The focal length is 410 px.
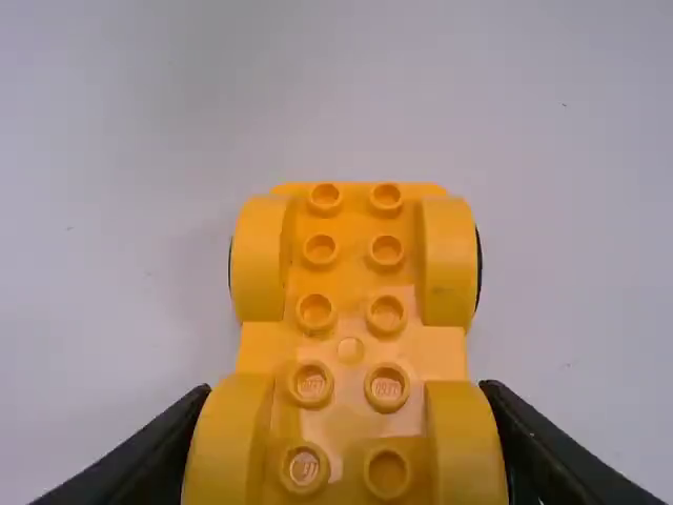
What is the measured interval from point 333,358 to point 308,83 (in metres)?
0.122

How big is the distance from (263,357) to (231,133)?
98 mm

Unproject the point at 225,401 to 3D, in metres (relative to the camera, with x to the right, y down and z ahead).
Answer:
(-0.023, 0.028, 0.079)

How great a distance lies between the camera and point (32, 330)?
0.120 m

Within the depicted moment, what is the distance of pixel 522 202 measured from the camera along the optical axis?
13.5 cm

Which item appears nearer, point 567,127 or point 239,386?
point 239,386

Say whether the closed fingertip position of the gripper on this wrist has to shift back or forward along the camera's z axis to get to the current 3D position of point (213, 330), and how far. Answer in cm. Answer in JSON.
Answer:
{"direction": "forward", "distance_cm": 2.3}

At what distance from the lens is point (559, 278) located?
0.121 meters

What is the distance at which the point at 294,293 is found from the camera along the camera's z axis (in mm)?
98

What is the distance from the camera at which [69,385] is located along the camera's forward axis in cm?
11.2

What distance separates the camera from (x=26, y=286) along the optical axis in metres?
0.128

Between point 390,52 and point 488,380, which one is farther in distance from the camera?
point 390,52

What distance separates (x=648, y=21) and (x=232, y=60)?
182 millimetres

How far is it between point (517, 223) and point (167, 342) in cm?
11.3

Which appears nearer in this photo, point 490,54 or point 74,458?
point 74,458

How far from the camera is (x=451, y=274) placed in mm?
90

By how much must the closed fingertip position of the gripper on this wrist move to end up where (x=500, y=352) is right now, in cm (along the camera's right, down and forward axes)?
(4.2, -0.8, 1.7)

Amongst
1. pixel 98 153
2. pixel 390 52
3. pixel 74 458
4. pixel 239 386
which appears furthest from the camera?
pixel 390 52

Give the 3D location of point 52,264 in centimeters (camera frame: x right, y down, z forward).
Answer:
(-9.5, 0.3, 13.1)

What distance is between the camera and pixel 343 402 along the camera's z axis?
0.086m

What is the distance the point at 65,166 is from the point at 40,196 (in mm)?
14

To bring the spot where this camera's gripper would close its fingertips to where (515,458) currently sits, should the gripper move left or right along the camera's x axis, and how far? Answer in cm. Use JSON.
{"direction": "right", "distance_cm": 2.6}

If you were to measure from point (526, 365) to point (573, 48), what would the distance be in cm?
14.0

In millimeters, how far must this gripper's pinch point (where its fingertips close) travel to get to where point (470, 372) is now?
36

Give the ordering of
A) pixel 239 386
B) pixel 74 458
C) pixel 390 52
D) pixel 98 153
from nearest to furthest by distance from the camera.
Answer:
pixel 239 386
pixel 74 458
pixel 98 153
pixel 390 52

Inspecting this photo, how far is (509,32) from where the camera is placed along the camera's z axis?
0.179 m

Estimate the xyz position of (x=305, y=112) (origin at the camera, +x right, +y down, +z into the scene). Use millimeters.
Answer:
(-16, -56, 160)
